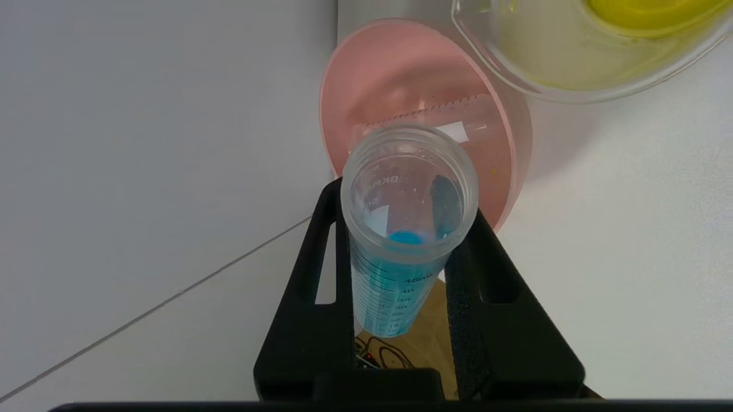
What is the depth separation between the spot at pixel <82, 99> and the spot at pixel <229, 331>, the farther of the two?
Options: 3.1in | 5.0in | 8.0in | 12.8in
8.0in

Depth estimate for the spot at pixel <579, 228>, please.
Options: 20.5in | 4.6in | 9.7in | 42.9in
9.7in

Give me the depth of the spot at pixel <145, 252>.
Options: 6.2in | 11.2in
11.2in

